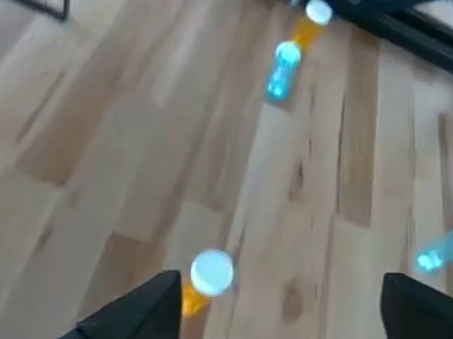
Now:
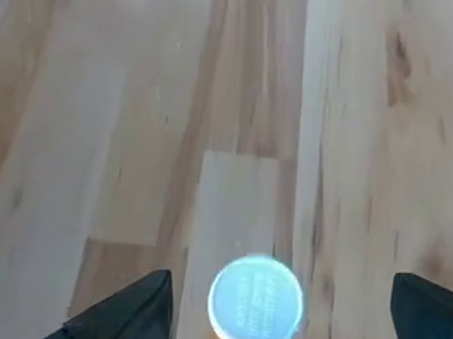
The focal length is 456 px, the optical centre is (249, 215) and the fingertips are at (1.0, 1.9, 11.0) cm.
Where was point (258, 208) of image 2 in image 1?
[208, 237]
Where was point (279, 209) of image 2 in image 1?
[219, 242]
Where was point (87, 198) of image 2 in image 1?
[115, 208]
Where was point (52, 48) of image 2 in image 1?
[107, 114]
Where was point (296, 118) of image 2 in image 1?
[237, 194]
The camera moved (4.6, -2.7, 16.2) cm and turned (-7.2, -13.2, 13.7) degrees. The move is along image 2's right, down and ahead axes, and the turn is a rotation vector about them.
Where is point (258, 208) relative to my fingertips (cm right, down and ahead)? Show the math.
Match in image 1: (208, 237)
Lens distortion: small
Corrected for the turn = (208, 237) rotated by (7.2, 13.2, -13.7) degrees = (312, 176)
Shift in x = 312 - 258 = 54 px
Pixels from centre = 312 - 249 = 63 px
Depth = (focal length · move right - pixels from centre · move ahead) / shift = (456 · 4.6 - 63 · 16.2) / 54 = (2097.6 - 1020.6) / 54 = 1077 / 54 = 19.9 cm
Right of the camera = (x - centre x) · depth / focal length = (258 - 249) · 19.9 / 456 = 0.4 cm
Down from the camera = (y - centre y) · depth / focal length = (208 - 215) · 19.9 / 456 = -0.3 cm
From the fingertips = (right, down, depth) - fingertips = (0.4, -0.3, 19.9) - (1.0, 1.9, 11.0) = (-0.6, -2.2, 8.9) cm
Is that point where the fingertips would close? no
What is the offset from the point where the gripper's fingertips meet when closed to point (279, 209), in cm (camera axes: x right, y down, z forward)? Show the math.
Match in image 1: (219, 242)
Lens distortion: small
Corrected for the turn = (219, 242) rotated by (7.2, 13.2, -13.7) degrees = (324, 179)
Shift in x = 324 - 279 = 45 px
Pixels from centre = 324 - 249 = 75 px
Depth = (focal length · move right - pixels from centre · move ahead) / shift = (456 · 4.6 - 75 · 16.2) / 45 = (2097.6 - 1215) / 45 = 882.6 / 45 = 19.6 cm
Right of the camera = (x - centre x) · depth / focal length = (279 - 249) · 19.6 / 456 = 1.3 cm
Down from the camera = (y - centre y) · depth / focal length = (209 - 215) · 19.6 / 456 = -0.3 cm
From the fingertips = (right, down, depth) - fingertips = (1.3, -0.3, 19.6) - (1.0, 1.9, 11.0) = (0.3, -2.2, 8.6) cm
Is that point where the fingertips would close? no
